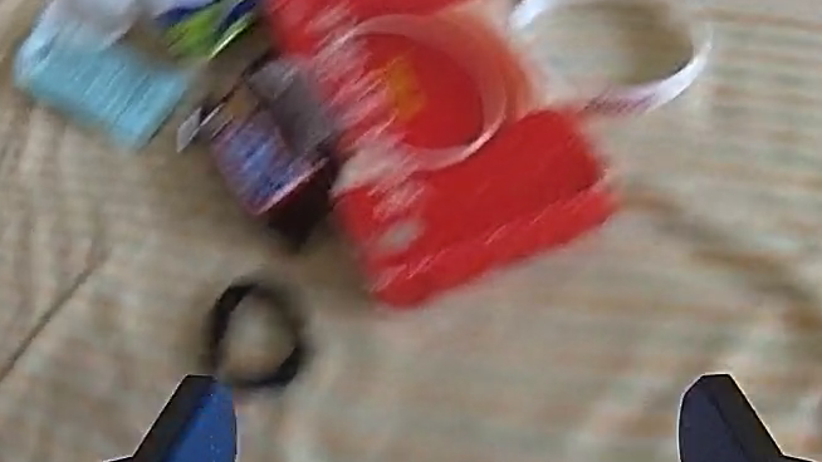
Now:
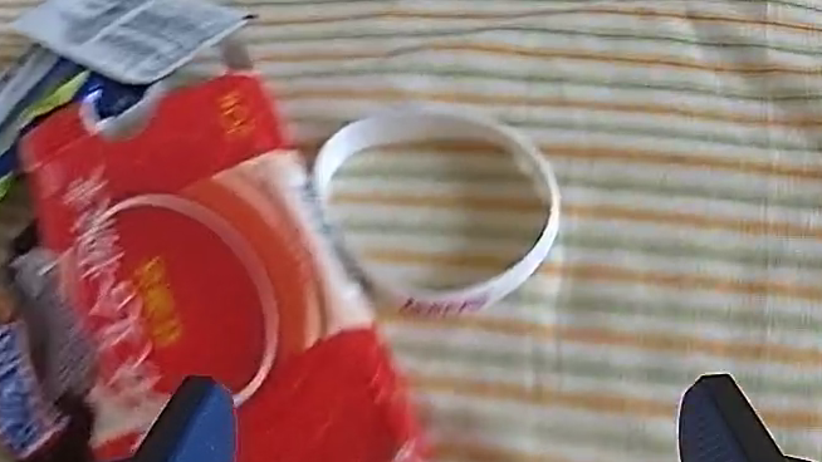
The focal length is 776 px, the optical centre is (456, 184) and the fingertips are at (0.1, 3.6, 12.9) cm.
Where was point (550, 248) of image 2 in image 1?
[698, 73]
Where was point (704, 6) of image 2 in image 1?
out of view
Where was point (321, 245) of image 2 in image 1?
[525, 58]
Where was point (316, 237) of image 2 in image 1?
[521, 53]
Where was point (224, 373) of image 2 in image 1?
[454, 135]
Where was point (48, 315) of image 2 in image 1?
[295, 103]
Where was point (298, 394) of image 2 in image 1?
[514, 150]
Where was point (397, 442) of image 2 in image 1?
[594, 179]
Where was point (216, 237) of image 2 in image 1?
[441, 51]
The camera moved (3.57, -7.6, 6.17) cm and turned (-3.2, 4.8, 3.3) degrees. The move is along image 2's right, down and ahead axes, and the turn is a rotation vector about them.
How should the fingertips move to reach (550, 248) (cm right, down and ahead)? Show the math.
Match in image 1: (698, 73)
Lens distortion: small
With the camera's turn undone = (698, 73) rotated by (3.2, -4.8, -3.3) degrees = (622, 20)
Shift in y = 20 - 248 = -228 px
Pixels from centre = 20 - 184 = -164 px
Depth = (focal length · move down - pixels from centre · move ahead) / shift = (776 · (-7.6) - (-164) · 6.17) / (-228) = (-5897.6 - (-1011.88)) / (-228) = -4885.72 / (-228) = 21.4 cm
Right of the camera = (x - centre x) · depth / focal length = (550 - 456) · 21.4 / 776 = 2.6 cm
Down from the camera = (y - centre y) · depth / focal length = (248 - 184) · 21.4 / 776 = 1.8 cm
From the fingertips = (right, down, depth) - fingertips = (2.6, 1.8, 21.4) - (0.1, 3.6, 12.9) = (2.5, -1.8, 8.5) cm
Would the fingertips close on that exact spot? no
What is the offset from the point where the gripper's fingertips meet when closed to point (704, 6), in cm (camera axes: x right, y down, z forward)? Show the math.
Match in image 1: out of view, so can't triangulate
Depth ≈ 24.1 cm
Right of the camera ≈ 8.1 cm
Down from the camera ≈ -5.8 cm
From the fingertips = (right, down, depth) - fingertips = (8.1, -5.8, 24.1) - (0.1, 3.6, 12.9) = (8.0, -9.4, 11.2) cm
Would the fingertips close on that exact spot? no
